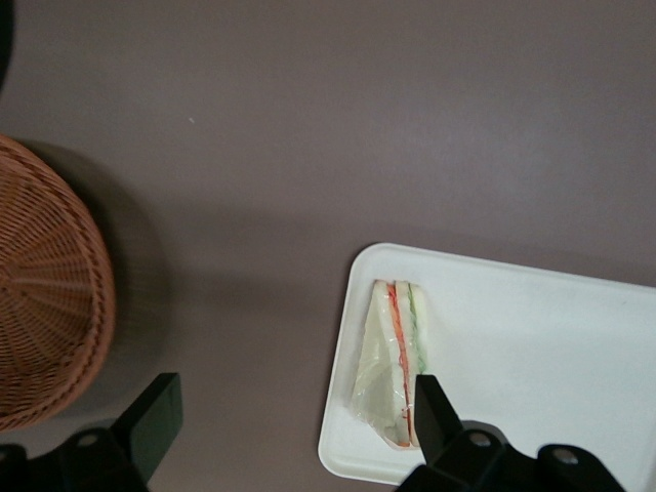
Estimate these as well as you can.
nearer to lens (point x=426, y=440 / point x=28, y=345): point x=426, y=440
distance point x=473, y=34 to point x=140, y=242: 14.8 inches
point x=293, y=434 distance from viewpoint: 17.3 inches
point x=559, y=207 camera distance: 15.3 inches
